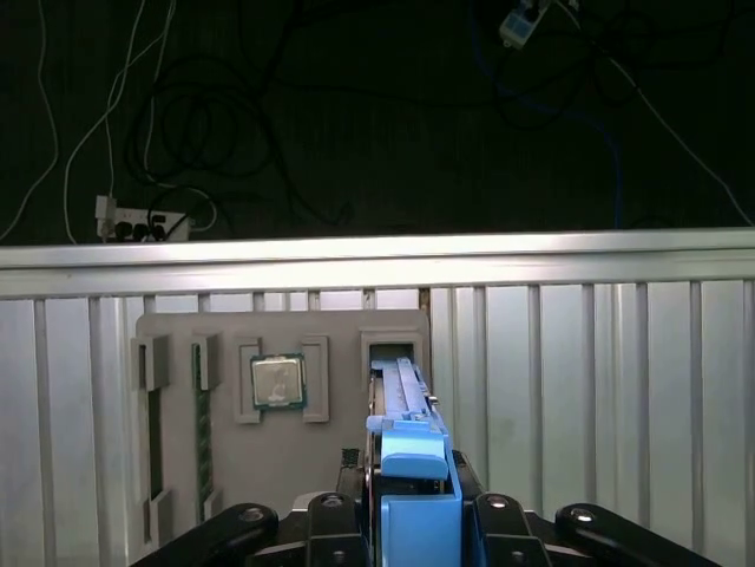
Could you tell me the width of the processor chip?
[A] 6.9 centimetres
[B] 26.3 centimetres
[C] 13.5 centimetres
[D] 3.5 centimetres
D
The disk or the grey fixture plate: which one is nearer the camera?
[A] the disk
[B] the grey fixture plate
A
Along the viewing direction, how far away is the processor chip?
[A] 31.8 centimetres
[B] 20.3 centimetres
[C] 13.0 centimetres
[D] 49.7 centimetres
A
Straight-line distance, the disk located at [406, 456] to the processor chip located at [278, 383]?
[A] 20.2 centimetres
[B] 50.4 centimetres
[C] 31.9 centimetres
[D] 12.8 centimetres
A
